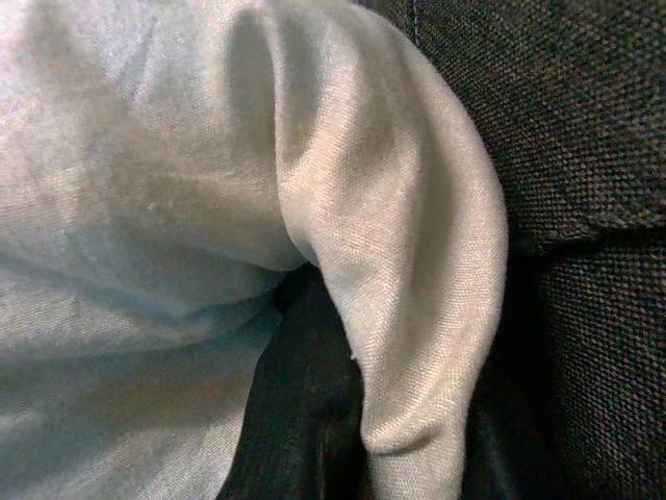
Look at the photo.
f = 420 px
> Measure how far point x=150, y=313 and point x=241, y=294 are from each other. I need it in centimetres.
Straight line: 1.5 cm.
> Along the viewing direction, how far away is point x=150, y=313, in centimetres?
Roughly 7.1 cm from the viewpoint.
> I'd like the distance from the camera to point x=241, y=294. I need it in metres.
Its depth is about 0.077 m.
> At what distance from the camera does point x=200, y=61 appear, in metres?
I'd estimate 0.062 m.
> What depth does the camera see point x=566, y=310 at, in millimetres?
Estimated at 74 mm.
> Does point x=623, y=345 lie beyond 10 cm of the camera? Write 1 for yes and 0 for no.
0
